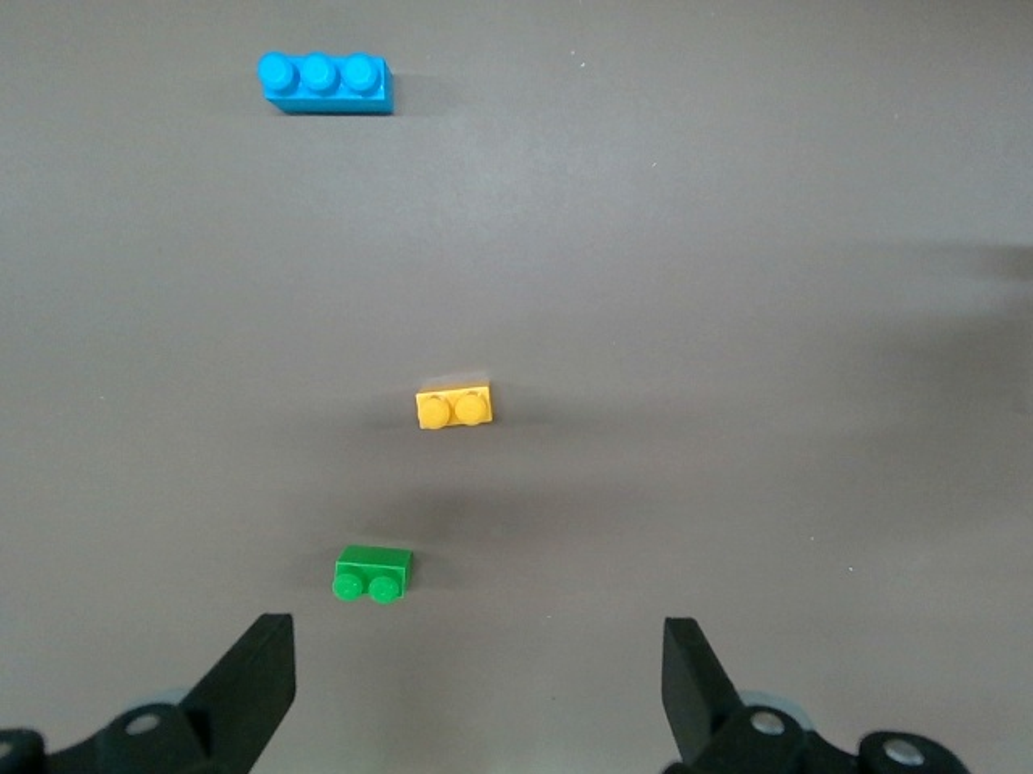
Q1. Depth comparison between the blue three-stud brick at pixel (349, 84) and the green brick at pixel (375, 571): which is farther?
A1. green brick

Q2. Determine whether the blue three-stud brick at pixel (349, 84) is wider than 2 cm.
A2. yes

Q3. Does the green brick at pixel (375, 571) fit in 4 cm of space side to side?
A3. no

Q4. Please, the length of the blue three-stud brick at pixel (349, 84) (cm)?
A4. 9.7

